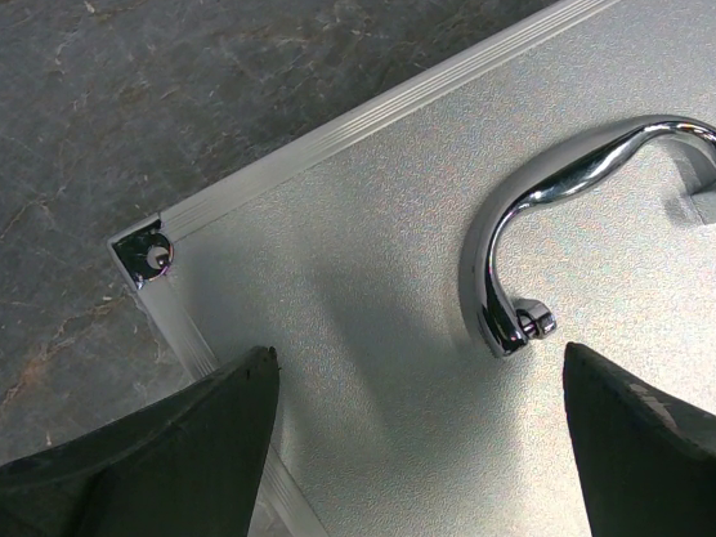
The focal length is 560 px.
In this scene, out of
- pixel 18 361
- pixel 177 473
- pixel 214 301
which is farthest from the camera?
pixel 18 361

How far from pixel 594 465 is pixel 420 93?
0.350 feet

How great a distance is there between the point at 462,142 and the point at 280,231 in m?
0.057

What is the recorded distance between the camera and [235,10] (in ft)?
1.035

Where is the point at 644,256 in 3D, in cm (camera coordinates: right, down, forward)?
(8.8, -0.4, 16.1)

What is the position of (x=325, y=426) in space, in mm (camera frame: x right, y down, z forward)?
(-9, 44, 154)

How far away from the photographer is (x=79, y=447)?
0.279 feet

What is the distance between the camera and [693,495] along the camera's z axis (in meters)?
0.070

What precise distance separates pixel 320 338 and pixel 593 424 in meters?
0.074

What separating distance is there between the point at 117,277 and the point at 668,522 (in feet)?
0.956

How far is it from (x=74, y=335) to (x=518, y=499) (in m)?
0.248

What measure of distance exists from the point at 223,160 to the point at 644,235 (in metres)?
0.225

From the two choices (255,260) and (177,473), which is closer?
(177,473)

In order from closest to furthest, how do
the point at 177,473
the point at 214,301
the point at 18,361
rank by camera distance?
the point at 177,473 → the point at 214,301 → the point at 18,361

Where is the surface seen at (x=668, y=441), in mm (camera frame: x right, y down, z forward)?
(47, 26, 78)

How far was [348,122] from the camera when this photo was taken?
0.512 feet

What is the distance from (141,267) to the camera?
0.153 metres

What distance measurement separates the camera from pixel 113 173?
311mm

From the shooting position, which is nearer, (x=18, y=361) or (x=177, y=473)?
(x=177, y=473)

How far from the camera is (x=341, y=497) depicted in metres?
0.154

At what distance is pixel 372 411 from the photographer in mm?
155

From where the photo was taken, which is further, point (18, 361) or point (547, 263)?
point (18, 361)

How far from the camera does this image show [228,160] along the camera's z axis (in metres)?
0.314
